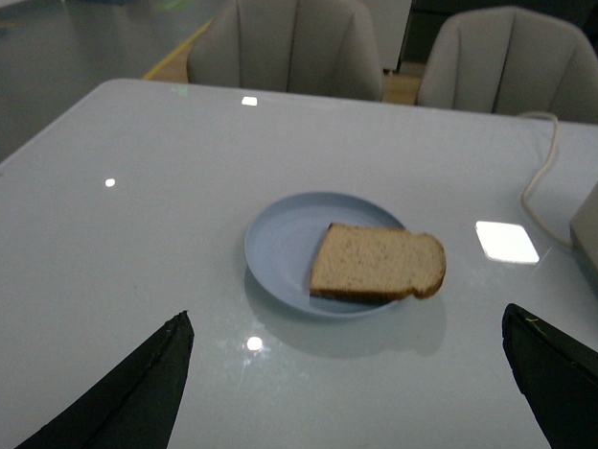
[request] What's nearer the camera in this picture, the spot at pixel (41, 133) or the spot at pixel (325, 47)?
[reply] the spot at pixel (41, 133)
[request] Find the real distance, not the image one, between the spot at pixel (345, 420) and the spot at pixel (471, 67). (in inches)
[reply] 35.7 inches
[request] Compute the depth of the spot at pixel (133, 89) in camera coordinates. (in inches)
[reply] 31.0 inches
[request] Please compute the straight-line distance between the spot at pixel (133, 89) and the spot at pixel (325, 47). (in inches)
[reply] 18.0 inches
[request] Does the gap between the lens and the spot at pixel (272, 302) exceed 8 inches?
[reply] yes
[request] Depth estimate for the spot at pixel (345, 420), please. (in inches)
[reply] 12.3 inches
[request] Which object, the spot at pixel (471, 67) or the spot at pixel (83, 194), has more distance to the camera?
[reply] the spot at pixel (471, 67)
